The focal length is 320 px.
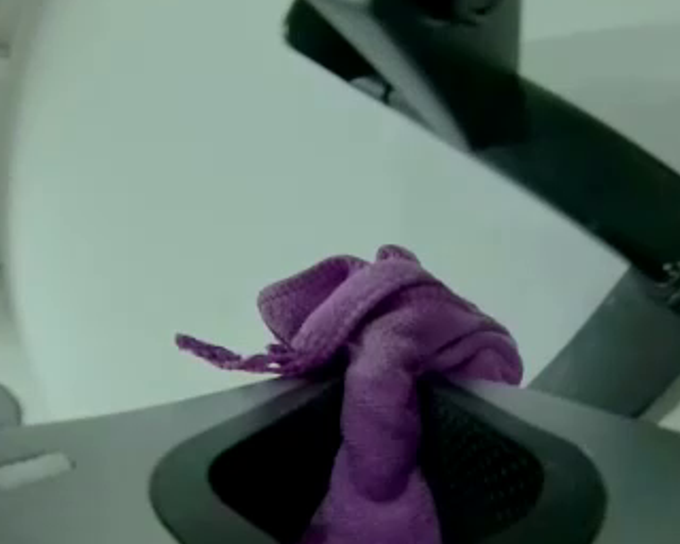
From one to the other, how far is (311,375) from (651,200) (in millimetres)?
137

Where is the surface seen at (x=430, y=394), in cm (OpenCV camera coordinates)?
(2.6, 3.7, 9.3)

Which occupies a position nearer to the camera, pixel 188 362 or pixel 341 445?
pixel 341 445

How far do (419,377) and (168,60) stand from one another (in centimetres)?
42.5

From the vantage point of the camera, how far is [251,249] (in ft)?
0.984

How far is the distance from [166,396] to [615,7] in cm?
66.1

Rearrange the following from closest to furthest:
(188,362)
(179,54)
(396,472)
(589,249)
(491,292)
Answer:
(396,472) < (589,249) < (491,292) < (179,54) < (188,362)

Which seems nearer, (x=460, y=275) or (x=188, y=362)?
(x=460, y=275)

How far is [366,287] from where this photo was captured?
10.7 cm

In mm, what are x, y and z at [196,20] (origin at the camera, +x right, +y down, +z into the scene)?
(-172, -270, 280)

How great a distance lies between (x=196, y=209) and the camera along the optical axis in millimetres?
332

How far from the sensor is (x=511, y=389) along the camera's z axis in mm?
83

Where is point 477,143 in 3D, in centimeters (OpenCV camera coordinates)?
(5.3, -4.9, 11.1)

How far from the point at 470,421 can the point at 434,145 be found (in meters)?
0.171

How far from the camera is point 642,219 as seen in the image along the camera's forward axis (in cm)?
8.8

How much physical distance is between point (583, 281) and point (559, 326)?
33 mm

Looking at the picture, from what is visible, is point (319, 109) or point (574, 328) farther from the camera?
point (319, 109)

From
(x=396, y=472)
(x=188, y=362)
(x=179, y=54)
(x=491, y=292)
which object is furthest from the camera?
(x=188, y=362)

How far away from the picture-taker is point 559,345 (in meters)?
0.181

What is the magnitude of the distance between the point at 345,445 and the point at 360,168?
0.180 metres

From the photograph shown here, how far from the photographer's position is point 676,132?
0.112 m

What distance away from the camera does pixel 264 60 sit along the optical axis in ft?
0.803

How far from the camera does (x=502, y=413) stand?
0.069 m
